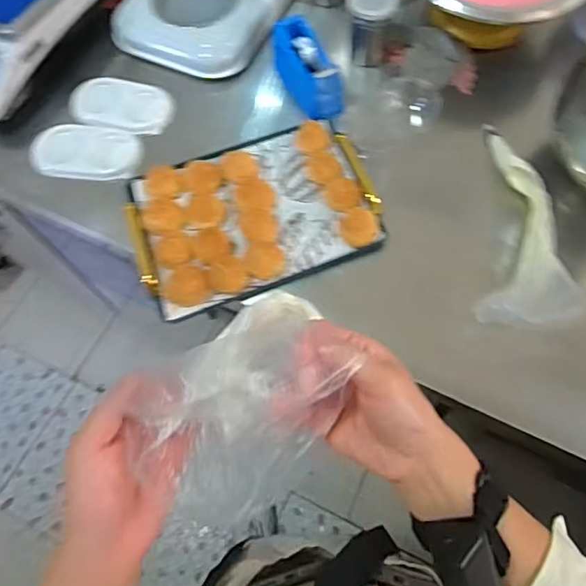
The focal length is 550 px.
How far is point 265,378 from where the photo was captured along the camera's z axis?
33.9cm

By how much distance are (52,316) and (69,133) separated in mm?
788

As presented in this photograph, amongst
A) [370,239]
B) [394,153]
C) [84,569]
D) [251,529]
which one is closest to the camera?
[84,569]

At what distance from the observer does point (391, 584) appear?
523mm

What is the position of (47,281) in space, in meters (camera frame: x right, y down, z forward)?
(-0.619, -0.042, 1.470)

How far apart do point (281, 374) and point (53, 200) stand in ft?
4.841

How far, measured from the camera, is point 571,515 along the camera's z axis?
1.269m

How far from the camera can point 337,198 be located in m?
0.715

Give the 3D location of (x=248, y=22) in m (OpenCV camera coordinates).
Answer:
(-0.068, -0.421, 0.805)

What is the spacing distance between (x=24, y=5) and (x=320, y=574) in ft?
2.533

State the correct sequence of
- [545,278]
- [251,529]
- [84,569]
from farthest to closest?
[251,529], [545,278], [84,569]

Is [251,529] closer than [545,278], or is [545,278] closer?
[545,278]

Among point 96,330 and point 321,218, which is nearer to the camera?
point 321,218

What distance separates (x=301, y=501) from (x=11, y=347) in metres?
0.808

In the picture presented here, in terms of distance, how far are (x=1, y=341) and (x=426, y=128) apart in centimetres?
121.5

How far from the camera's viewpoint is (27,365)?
1454mm

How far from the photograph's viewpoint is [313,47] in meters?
0.727

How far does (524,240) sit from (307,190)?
287mm

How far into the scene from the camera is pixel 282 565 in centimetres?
52.5

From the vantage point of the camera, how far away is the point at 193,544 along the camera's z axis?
4.289ft

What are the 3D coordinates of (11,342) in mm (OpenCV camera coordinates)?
(-696, 110, 1474)

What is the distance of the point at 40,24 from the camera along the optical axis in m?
0.757

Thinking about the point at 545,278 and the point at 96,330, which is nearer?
the point at 545,278
